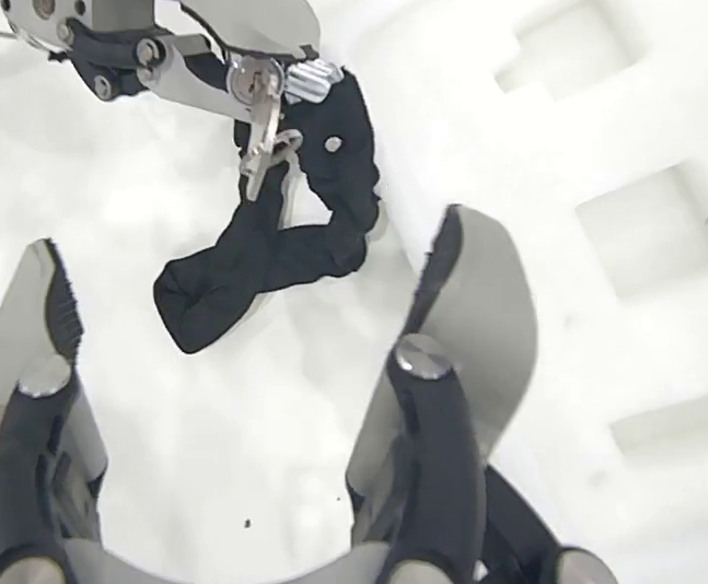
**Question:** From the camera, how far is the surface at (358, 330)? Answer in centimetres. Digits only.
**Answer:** 32.1

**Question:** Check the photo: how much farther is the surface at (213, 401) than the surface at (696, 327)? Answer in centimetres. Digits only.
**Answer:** 9.0

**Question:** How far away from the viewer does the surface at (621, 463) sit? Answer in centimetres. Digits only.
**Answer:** 26.9

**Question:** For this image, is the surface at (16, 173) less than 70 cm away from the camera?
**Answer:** Yes

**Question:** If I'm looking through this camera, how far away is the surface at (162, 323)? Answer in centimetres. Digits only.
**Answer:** 31.6

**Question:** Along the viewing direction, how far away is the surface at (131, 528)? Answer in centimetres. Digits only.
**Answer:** 37.6

